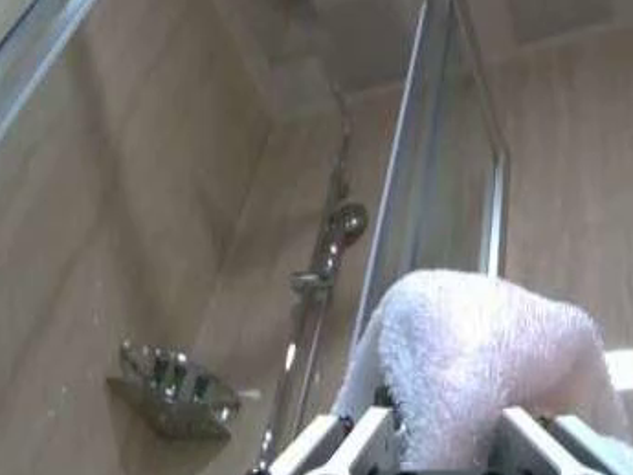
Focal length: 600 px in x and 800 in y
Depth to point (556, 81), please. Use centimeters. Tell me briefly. Looking through the camera, point (556, 81) is about 166.1 cm away.
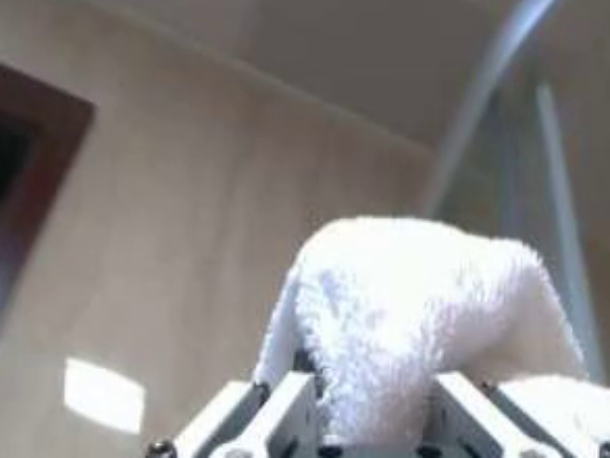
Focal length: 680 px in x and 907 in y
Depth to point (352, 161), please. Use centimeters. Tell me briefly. Looking through the camera, point (352, 161) is about 132.8 cm away.
